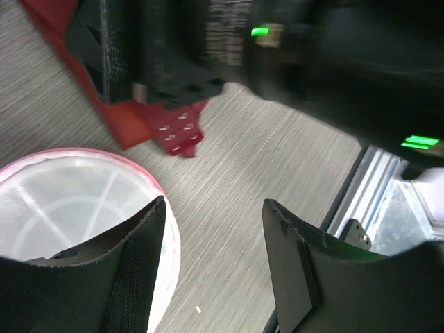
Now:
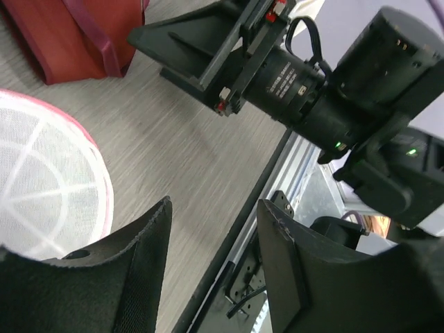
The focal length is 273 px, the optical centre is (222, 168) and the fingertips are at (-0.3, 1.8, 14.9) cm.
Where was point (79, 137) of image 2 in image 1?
[146, 183]
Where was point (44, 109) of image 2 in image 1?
[114, 162]
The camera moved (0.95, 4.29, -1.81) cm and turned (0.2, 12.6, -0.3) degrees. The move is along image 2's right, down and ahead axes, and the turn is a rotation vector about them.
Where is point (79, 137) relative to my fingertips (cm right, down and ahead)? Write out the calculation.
In image 1: (146, 183)
Lens distortion: small
With the camera's turn undone = (146, 183) rotated by (-0.2, -12.6, 0.3) degrees = (76, 185)
Disparity in y = 185 - 137 = 48 px
Pixels from centre = 185 - 168 = 17 px
Depth = (focal length * move down - pixels from centre * move ahead) / disparity = (273 * 4.29 - 17 * (-1.81)) / 48 = (1171.17 - (-30.77)) / 48 = 1201.94 / 48 = 25.0 cm
Right of the camera = (x - centre x) * depth / focal length = (79 - 222) * 25.0 / 273 = -13.1 cm
Down from the camera = (y - centre y) * depth / focal length = (137 - 168) * 25.0 / 273 = -2.8 cm
Offset = (right, down, depth) - fingertips = (-13.1, -2.8, 25.0) - (-0.3, 1.8, 14.9) = (-12.8, -4.6, 10.1) cm
Between the fingers? no
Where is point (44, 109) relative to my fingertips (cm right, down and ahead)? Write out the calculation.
In image 1: (114, 162)
Lens distortion: small
With the camera's turn undone = (114, 162) rotated by (-0.2, -12.6, 0.3) degrees = (37, 161)
Disparity in y = 161 - 109 = 52 px
Pixels from centre = 161 - 168 = -7 px
Depth = (focal length * move down - pixels from centre * move ahead) / disparity = (273 * 4.29 - (-7) * (-1.81)) / 52 = (1171.17 - 12.67) / 52 = 1158.5 / 52 = 22.3 cm
Right of the camera ≈ -14.8 cm
Down from the camera ≈ -4.8 cm
Offset = (right, down, depth) - fingertips = (-14.8, -4.8, 22.3) - (-0.3, 1.8, 14.9) = (-14.5, -6.6, 7.4) cm
Between the fingers? no
